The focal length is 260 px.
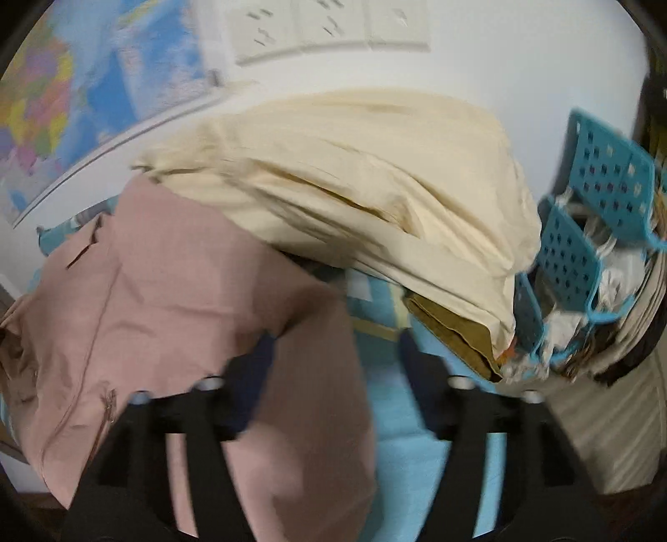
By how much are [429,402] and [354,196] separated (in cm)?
13.9

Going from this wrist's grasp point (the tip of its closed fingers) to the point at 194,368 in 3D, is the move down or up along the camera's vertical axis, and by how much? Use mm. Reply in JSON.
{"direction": "down", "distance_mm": 37}

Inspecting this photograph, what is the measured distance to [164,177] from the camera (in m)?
0.224

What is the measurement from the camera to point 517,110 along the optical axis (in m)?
0.289

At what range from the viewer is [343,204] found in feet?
0.569

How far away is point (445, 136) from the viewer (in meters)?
0.209

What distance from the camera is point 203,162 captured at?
215 millimetres

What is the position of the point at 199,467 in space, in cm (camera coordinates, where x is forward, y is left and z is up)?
(3.7, 2.9, -4.2)

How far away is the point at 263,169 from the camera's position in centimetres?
18.1

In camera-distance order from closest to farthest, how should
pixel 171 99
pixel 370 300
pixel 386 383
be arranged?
pixel 386 383
pixel 370 300
pixel 171 99

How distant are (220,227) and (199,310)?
7.4 centimetres

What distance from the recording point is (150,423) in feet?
0.156

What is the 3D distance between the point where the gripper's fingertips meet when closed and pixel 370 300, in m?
0.092

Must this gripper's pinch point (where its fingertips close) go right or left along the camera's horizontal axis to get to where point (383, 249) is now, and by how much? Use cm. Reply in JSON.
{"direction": "right", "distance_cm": 3.4}

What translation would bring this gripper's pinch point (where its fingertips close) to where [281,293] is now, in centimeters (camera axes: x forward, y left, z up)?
(4.9, 3.9, 2.1)

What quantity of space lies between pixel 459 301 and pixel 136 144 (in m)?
0.504

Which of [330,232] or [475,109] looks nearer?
[330,232]

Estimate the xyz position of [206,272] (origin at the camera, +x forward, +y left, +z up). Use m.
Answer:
(0.188, 0.103, 0.000)

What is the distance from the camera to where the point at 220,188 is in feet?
0.714

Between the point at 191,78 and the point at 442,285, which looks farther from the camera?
the point at 191,78

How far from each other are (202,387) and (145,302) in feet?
0.592

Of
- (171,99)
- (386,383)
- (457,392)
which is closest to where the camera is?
(457,392)

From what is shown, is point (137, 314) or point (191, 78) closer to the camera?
point (137, 314)

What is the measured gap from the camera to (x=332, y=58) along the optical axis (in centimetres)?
24.9

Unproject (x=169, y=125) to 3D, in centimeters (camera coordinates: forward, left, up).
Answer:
(28.8, 25.6, 22.7)

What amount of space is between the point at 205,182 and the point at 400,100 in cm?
24.0
